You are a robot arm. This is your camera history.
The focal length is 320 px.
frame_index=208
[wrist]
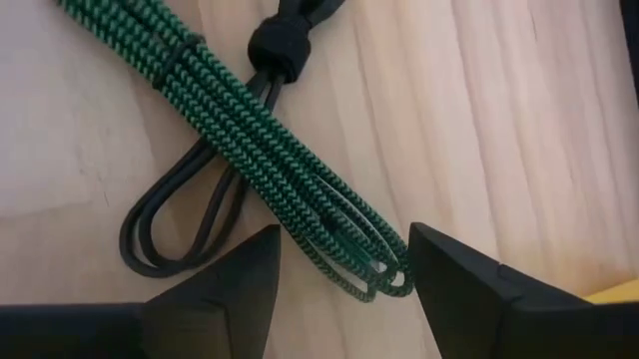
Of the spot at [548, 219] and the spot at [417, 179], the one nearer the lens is the spot at [417, 179].
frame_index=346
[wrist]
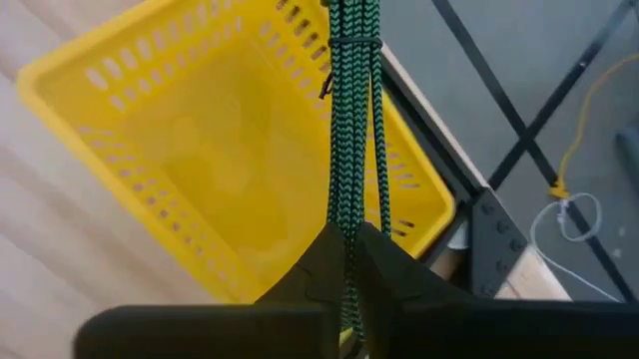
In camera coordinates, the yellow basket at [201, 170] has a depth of 17.2 centimetres.
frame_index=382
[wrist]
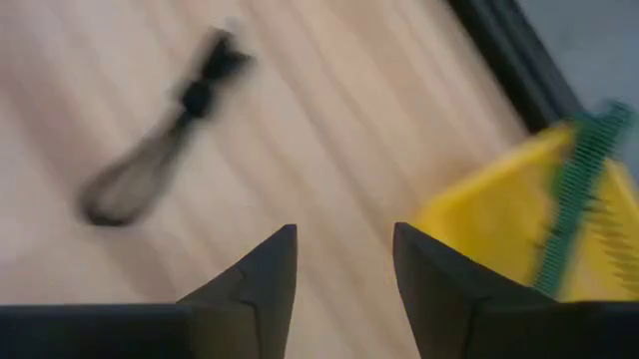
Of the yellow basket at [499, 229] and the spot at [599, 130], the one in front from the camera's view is the spot at [599, 130].
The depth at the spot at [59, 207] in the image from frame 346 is 15.1 centimetres.
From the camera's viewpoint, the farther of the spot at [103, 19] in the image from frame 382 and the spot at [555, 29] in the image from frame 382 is the spot at [555, 29] in the image from frame 382.
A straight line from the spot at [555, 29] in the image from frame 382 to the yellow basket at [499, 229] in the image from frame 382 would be 15.7 centimetres long.
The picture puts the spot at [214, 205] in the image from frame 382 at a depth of 18.9 centimetres.
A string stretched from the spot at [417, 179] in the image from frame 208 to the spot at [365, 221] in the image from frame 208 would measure 4.2 centimetres.
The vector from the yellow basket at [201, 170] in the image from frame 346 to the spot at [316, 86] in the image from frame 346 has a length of 7.9 centimetres.
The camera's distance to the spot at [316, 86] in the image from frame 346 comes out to 18.5 centimetres.
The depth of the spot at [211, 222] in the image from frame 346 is 17.4 centimetres.
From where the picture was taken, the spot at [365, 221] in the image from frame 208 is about 11.4 centimetres away.
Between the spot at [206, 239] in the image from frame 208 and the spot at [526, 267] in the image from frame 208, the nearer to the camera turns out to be the spot at [206, 239] in the image from frame 208.
